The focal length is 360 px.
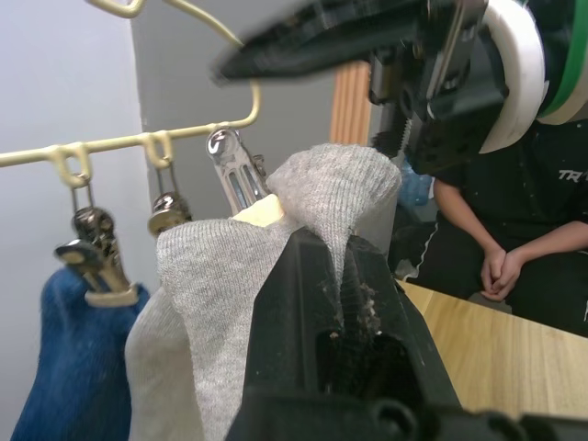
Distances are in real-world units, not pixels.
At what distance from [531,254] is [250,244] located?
1.035 metres

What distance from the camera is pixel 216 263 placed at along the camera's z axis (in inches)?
3.98

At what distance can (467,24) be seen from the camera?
11.8cm

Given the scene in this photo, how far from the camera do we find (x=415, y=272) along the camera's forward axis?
40.34 inches

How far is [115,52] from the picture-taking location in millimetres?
700

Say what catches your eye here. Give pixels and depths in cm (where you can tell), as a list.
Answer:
- blue sock [65,367]: 16.6 cm
- silver clip [230,169]: 15.0 cm
- yellow hanger [138,141]
- table [496,349]: 42.5 cm
- grey sock [220,275]: 10.0 cm

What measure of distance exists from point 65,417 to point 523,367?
438 millimetres

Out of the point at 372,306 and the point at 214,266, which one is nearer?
the point at 372,306

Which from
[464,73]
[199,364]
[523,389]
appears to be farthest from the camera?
[523,389]

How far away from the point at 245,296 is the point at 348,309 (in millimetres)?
37

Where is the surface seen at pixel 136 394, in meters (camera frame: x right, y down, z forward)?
(-0.061, 0.070, 0.146)

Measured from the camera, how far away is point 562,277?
35.76 inches

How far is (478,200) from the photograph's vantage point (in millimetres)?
989

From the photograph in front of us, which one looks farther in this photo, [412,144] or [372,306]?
[412,144]

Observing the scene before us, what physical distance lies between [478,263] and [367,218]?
1019 mm

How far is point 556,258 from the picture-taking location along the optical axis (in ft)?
3.039

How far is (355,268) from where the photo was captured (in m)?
0.075

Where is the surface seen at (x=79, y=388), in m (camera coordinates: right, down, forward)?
(-0.094, 0.075, 0.163)
